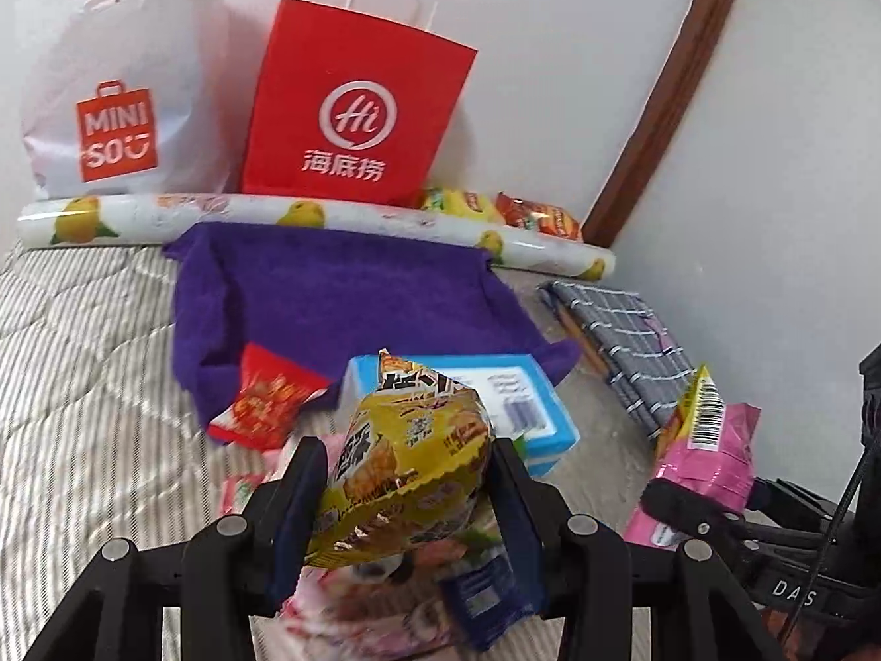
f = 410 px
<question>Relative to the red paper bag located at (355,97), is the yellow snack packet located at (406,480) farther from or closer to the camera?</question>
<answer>closer</answer>
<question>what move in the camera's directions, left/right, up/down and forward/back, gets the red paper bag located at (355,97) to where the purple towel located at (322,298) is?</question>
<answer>left 0.026 meters, down 0.220 meters and forward 0.008 meters</answer>
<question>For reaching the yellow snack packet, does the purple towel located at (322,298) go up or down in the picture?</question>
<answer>down</answer>
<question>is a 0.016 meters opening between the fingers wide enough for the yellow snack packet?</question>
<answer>nope</answer>
